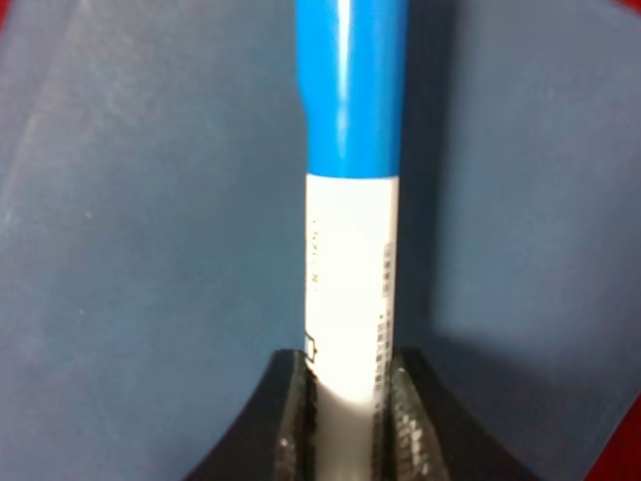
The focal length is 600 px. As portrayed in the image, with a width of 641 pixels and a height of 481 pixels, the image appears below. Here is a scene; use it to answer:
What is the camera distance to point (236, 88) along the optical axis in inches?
4.87

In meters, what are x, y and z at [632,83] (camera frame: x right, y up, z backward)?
(0.064, 0.033, -0.124)

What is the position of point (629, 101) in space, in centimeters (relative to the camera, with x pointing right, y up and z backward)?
(6.4, 2.9, -12.5)

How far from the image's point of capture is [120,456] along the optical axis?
0.366 ft

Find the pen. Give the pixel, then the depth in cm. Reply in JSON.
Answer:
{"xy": [351, 200], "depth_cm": 9.3}

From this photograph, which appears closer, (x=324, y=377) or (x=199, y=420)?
(x=324, y=377)

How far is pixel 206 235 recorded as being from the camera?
0.425 ft

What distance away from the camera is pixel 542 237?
130 mm

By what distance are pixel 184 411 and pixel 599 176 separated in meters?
0.10

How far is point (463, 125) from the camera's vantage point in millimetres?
125

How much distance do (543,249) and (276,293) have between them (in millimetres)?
58

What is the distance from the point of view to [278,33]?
12.2 centimetres

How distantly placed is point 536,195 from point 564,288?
0.02 meters

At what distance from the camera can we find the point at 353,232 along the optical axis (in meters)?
0.09

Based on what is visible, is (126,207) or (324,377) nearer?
(324,377)

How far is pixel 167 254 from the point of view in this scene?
0.13 m

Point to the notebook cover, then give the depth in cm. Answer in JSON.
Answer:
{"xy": [141, 200], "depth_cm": 12.8}

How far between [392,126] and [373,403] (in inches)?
1.78
